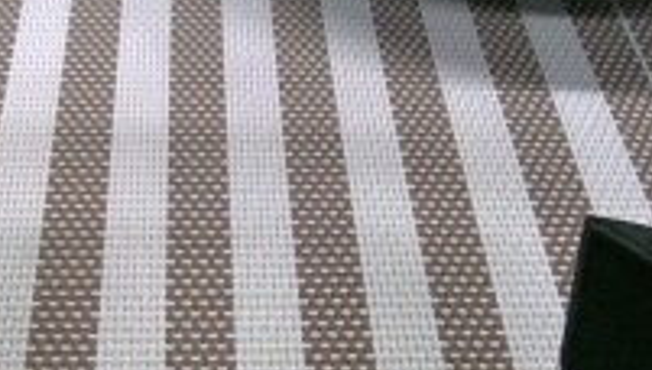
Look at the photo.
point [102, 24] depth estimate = 0.151 metres
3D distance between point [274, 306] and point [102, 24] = 0.076 metres
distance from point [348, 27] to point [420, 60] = 0.017 metres
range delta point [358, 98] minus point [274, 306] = 0.030 metres
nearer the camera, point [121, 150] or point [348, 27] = point [121, 150]
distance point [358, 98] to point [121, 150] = 0.050 metres
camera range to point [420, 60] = 0.158 metres
